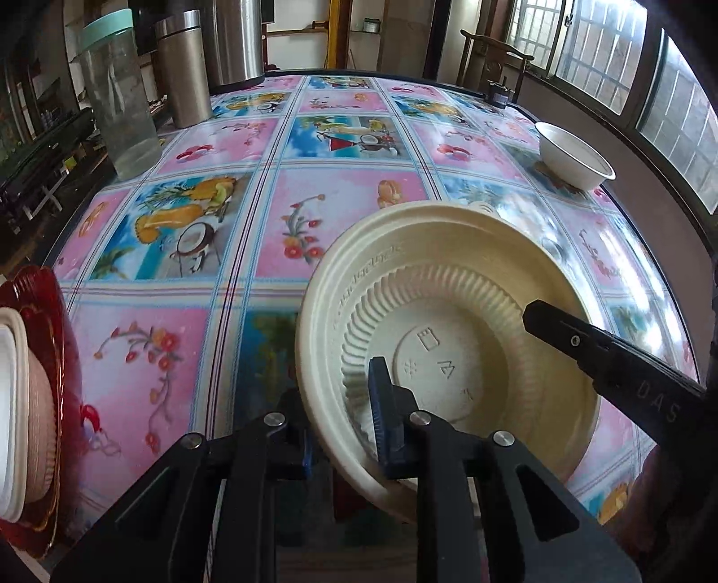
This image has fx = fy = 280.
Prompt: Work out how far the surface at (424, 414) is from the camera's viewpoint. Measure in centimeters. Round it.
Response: The distance between the camera and the surface at (424, 414) comes out to 8 centimeters.

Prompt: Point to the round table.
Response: (341, 211)

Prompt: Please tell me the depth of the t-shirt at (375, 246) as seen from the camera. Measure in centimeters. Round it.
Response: I can't tell, because I don't see any t-shirt.

